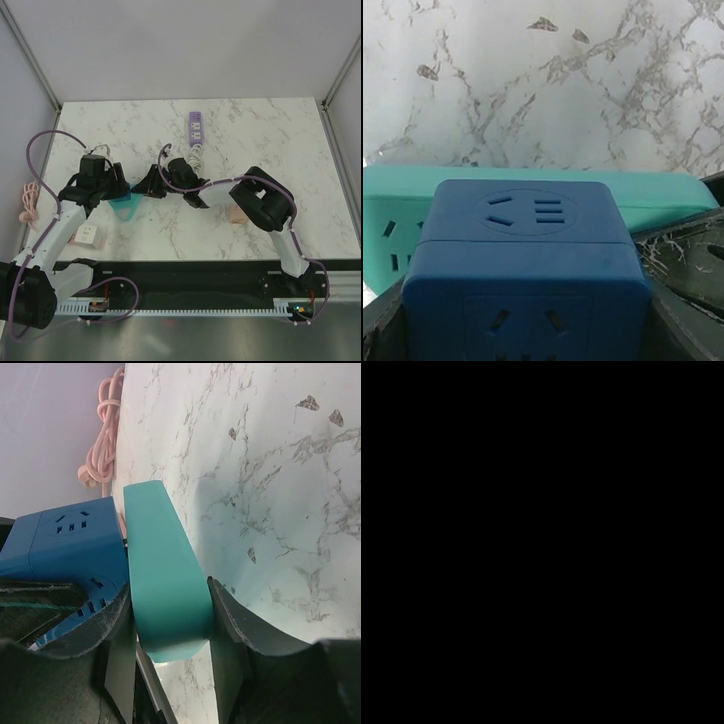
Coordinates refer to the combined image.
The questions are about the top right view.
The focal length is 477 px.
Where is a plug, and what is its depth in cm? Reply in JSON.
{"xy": [527, 319], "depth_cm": 11.3}
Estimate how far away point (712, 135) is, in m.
0.266
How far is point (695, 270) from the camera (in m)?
0.168
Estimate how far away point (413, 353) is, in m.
0.119
